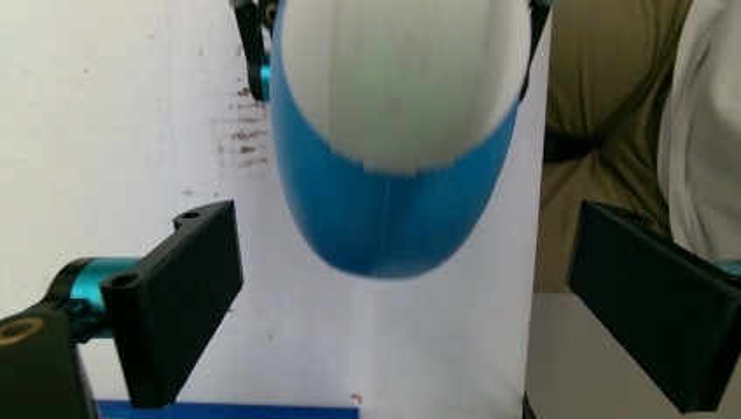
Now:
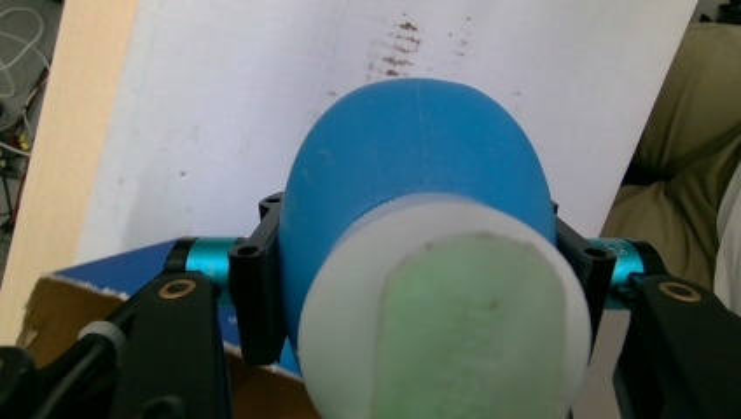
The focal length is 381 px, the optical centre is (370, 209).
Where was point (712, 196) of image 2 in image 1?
[646, 159]
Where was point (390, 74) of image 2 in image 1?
[245, 151]
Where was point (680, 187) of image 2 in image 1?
[613, 154]
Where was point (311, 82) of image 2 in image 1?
[161, 187]
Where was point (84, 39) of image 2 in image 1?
out of view
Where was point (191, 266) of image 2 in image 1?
on the gripper
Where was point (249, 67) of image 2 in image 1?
[83, 191]
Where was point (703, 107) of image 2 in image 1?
[607, 66]
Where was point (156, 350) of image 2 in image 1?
on the gripper
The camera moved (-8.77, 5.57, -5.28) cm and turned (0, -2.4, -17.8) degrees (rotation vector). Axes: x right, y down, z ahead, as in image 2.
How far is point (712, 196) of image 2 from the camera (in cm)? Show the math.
Match in image 1: (646, 159)
Lens distortion: small
With the camera's turn undone = (646, 159) rotated by (0, 2.4, 17.8) degrees = (673, 249)
Disparity in y = 249 - 196 = 53 px
Pixels from centre = 249 - 209 = 40 px
Depth = (focal length * move down - pixels from centre * move ahead) / disparity = (381 * 5.57 - 40 * (-5.28)) / 53 = (2122.17 - (-211.2)) / 53 = 2333.37 / 53 = 44.0 cm
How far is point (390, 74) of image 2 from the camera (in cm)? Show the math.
Match in image 1: (245, 151)
Lens distortion: small
With the camera's turn undone = (245, 151) rotated by (0, 2.4, 17.8) degrees = (286, 119)
Disparity in x = 286 - 390 = -104 px
Pixels from centre = 286 - 370 = -84 px
Depth = (focal length * move right - pixels from centre * move ahead) / disparity = (381 * (-8.77) - (-84) * (-5.28)) / (-104) = (-3341.37 - 443.52) / (-104) = -3784.89 / (-104) = 36.4 cm
